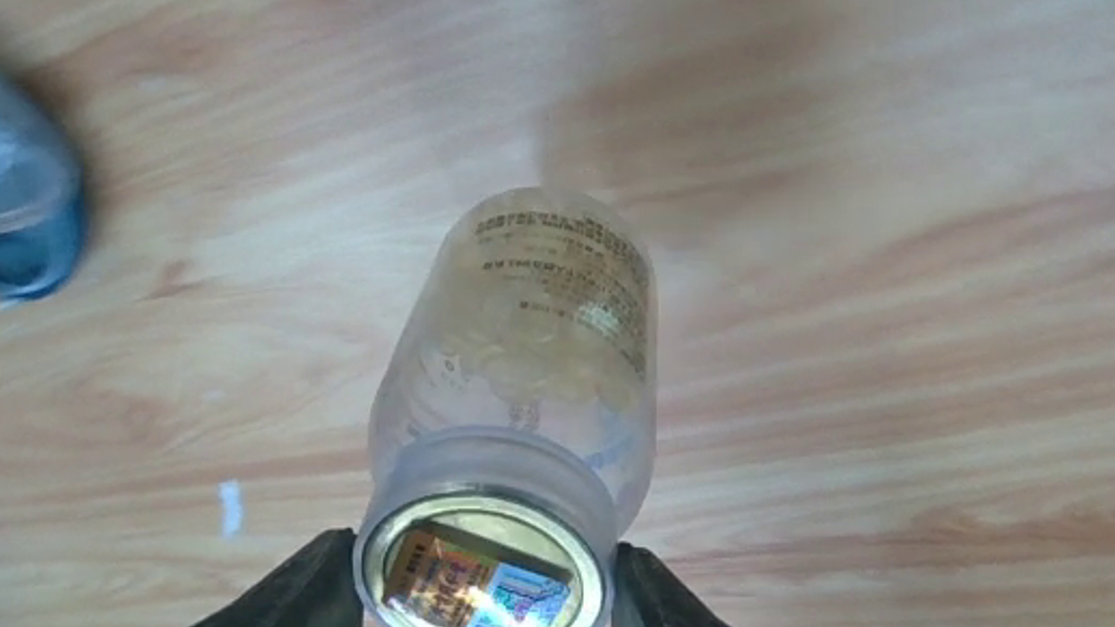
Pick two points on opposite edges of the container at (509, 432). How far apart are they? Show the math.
True span ≈ 4.7 cm
Edge pixels: (373, 411), (656, 443)
Span in pixels = √((656 - 373)² + (443 - 411)²) = 285 px
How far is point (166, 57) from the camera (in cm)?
24.6
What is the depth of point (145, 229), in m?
0.28
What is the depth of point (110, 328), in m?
0.31
